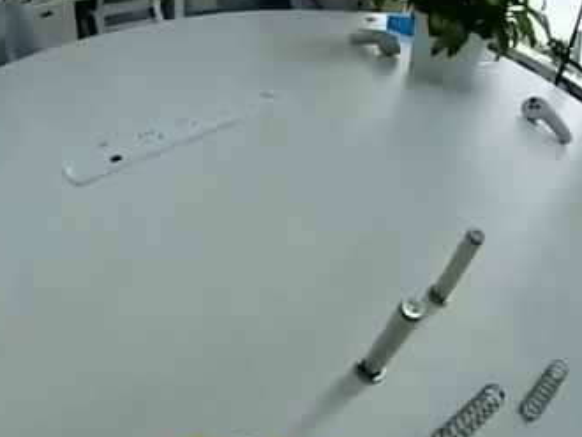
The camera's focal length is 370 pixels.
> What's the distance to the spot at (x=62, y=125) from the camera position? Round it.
Approx. 36 cm.
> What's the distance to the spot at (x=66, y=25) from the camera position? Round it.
Approx. 200 cm.
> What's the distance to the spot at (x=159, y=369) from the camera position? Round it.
Approx. 17 cm.
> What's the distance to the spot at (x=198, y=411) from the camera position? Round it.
Approx. 16 cm.
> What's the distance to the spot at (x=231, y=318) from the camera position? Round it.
Approx. 20 cm.
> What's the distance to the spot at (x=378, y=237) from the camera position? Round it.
Approx. 27 cm.
